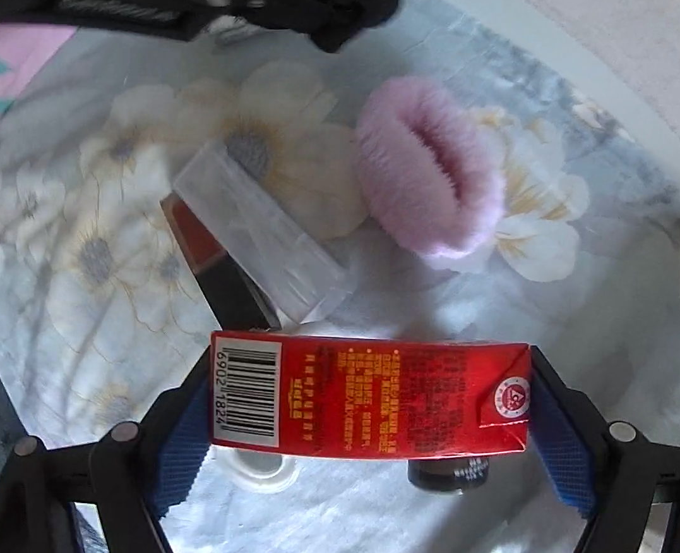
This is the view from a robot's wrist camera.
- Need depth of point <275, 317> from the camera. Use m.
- 0.155 m
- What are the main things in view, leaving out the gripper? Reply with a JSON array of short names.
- ["red box", "fluffy pink item", "translucent white case", "black and reddish-brown box", "small black round item", "white round item", "patterned cloth"]
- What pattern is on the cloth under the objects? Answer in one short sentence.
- The cloth has a pattern of large pale flowers.
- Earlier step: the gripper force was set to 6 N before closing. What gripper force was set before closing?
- It was 6 N.
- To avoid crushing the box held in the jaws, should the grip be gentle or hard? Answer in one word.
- Gentle
